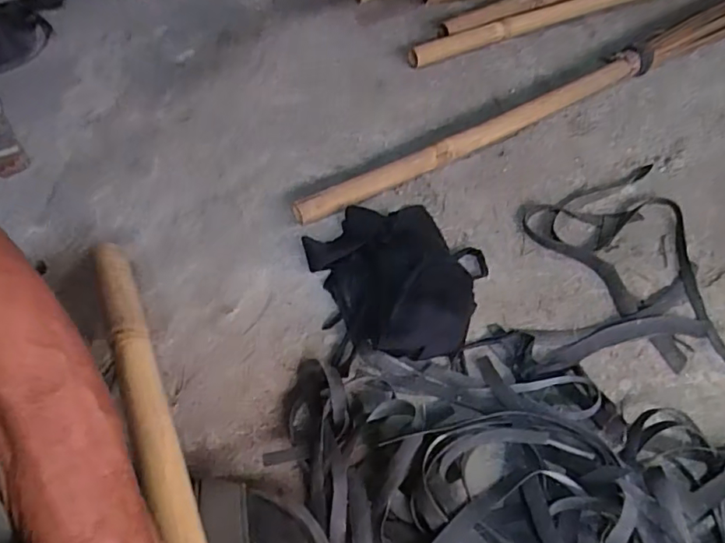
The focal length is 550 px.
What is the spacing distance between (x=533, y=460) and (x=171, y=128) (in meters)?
0.643

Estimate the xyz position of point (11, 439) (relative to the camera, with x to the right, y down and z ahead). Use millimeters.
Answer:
(-176, 84, 276)

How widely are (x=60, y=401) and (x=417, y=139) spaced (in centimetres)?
57.1

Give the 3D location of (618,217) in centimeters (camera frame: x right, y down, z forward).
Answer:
(31.1, -6.5, 66.8)

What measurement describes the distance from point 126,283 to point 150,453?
0.580ft

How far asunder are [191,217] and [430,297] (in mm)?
318

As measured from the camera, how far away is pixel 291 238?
651 mm

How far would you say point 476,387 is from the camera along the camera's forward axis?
20.94 inches

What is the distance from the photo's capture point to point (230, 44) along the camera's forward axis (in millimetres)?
910

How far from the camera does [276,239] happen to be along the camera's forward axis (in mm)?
649

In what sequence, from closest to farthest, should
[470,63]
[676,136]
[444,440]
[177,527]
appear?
[177,527], [444,440], [676,136], [470,63]

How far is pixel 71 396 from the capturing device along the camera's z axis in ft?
0.953

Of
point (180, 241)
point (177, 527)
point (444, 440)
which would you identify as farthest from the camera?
point (180, 241)

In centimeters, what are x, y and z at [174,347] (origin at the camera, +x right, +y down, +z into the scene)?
(-19.3, 7.7, 56.4)

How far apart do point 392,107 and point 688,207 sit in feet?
1.373

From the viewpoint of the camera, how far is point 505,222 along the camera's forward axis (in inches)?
25.82

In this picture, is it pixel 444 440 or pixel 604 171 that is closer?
pixel 444 440

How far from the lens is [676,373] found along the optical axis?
1.784 ft

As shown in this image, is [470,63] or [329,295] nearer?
[329,295]

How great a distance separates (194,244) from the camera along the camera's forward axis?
65.4 cm

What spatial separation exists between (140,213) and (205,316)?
7.56 inches

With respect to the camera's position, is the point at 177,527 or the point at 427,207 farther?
the point at 427,207

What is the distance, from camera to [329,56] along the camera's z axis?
0.918 m
